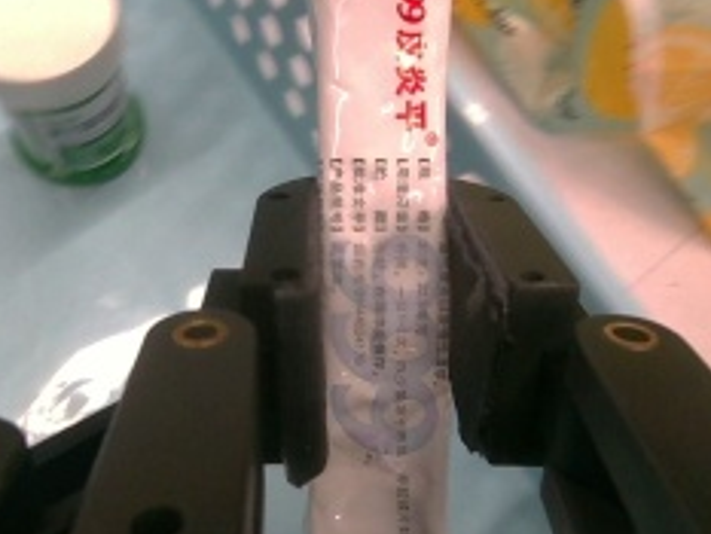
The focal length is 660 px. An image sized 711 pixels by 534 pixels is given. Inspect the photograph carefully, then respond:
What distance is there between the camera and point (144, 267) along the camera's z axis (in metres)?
0.20

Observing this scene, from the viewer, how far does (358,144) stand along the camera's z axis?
0.09 m

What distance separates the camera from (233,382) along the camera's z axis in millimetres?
70

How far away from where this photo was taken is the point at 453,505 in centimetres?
18.8

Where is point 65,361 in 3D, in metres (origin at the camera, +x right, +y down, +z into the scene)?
(-0.083, 0.027, 0.185)

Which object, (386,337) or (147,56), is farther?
(147,56)

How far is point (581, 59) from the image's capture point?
208 mm

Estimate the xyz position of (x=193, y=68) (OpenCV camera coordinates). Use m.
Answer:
(-0.053, -0.065, 0.219)

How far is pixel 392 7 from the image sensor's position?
9.1 cm

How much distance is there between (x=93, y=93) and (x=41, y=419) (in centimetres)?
8.9

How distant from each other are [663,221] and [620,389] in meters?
0.18

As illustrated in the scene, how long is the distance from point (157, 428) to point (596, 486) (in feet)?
0.17

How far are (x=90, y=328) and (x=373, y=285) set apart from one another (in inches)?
4.82

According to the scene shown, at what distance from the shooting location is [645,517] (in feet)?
0.20

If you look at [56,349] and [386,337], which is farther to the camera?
[56,349]

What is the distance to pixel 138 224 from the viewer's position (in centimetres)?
20.0

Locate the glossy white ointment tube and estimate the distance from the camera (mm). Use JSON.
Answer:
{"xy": [376, 239], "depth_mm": 94}

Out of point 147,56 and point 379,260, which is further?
point 147,56
